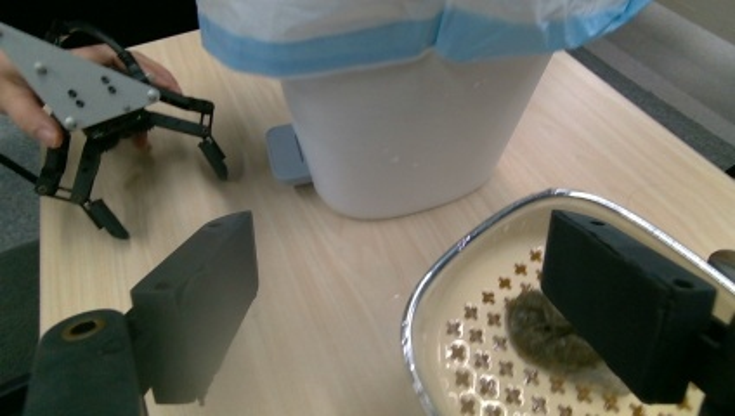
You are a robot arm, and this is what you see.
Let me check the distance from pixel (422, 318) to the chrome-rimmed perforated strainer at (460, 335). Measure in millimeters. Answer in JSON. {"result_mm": 26}
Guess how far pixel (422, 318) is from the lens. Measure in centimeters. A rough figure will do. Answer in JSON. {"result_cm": 17}
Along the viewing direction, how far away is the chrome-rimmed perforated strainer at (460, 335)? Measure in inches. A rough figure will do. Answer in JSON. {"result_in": 7}
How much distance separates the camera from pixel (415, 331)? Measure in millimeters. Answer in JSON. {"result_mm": 158}
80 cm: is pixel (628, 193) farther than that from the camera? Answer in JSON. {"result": false}
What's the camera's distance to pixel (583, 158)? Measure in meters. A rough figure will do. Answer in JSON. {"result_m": 0.38}
